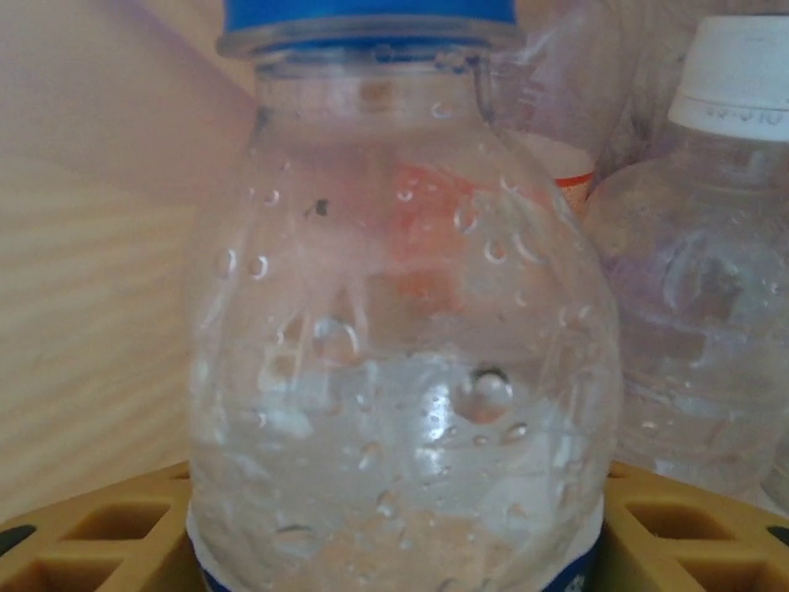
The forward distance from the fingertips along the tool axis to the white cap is 3.1 cm.
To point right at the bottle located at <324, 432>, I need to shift 0.8 cm to the left and 3.5 cm up.
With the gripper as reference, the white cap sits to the right.
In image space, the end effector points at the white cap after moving up.
